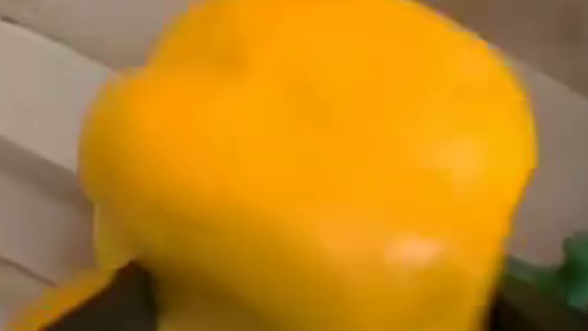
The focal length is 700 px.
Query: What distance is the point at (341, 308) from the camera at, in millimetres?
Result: ~88 millimetres
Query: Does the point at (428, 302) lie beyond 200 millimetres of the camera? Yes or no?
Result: no
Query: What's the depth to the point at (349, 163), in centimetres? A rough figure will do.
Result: ~9 centimetres
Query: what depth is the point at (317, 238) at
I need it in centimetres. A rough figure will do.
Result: ~9 centimetres
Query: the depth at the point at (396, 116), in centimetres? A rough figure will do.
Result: ~9 centimetres
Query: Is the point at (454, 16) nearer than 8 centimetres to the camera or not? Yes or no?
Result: no
